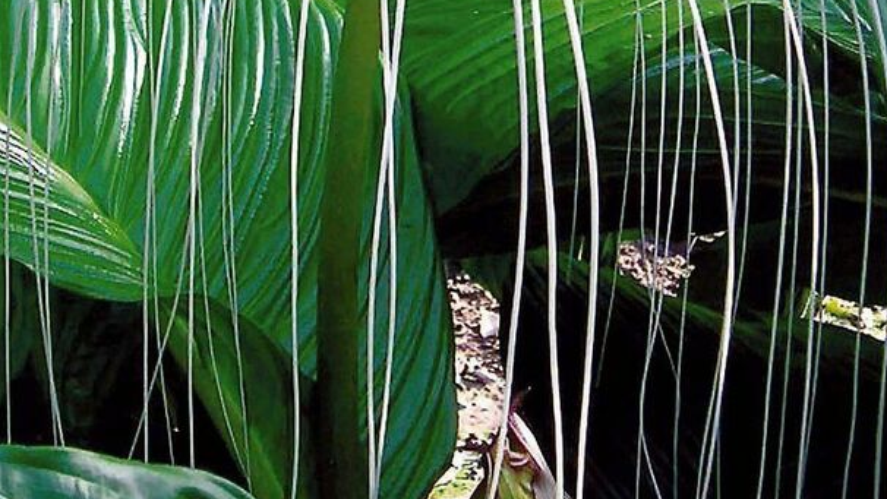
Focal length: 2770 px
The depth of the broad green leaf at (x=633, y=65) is 41.6 inches.
